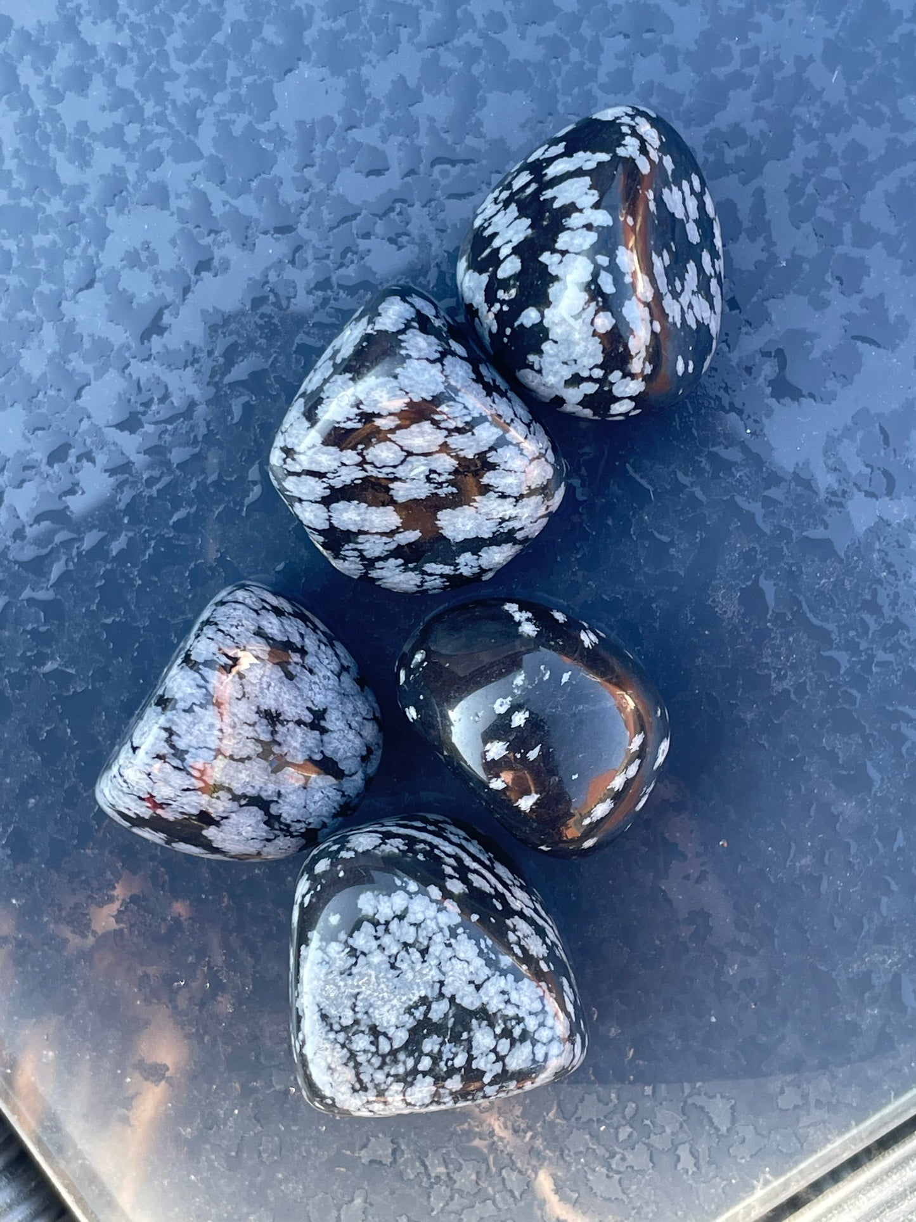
Find the true width of the glossy black tumbled stone near 599,267. Answer in cm. -> I'd estimate 2.2 cm.
Planning a pinch grasp on the triangular tumbled stone near 414,452: how wide is it, in cm? -> Just about 2.4 cm.
Depth to the triangular tumbled stone near 414,452, please. Answer in cm. -> Its depth is about 9.2 cm.
Depth estimate for the glossy black tumbled stone near 599,267, please. Answer in cm. -> Roughly 9.0 cm from the viewpoint.
How far from the glossy black tumbled stone near 599,267 is the triangular tumbled stone near 414,452, in cm? -> approx 2.2 cm
